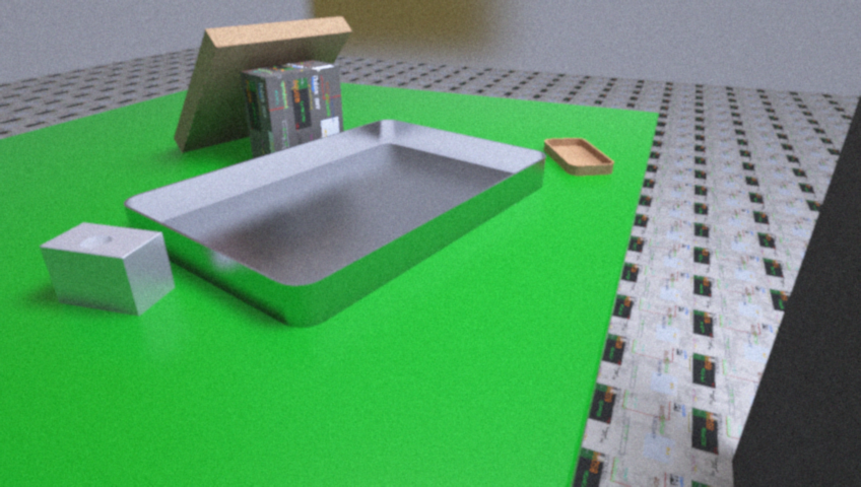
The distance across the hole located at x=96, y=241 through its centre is 2 cm.
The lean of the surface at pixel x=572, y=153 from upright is 89°.
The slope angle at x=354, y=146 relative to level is 89°.
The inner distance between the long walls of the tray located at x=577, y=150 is 5 cm.
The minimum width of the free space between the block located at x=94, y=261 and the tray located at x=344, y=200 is 2 cm.
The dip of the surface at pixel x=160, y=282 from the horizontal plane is 90°.
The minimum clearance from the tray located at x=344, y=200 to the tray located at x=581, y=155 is 4 cm.
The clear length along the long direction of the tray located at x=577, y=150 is 10 cm.
